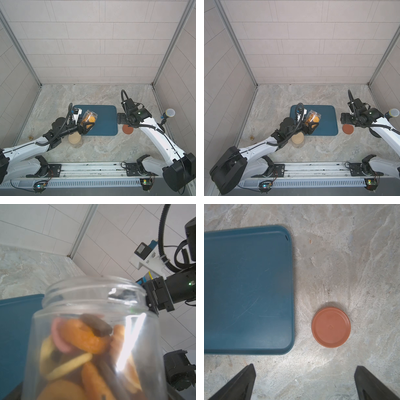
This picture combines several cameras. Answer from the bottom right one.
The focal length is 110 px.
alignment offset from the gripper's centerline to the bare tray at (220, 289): left 20.8 cm, up 0.7 cm
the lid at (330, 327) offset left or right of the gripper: right 5.5 cm
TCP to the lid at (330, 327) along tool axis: 13.0 cm
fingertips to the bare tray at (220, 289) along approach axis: 19.5 cm
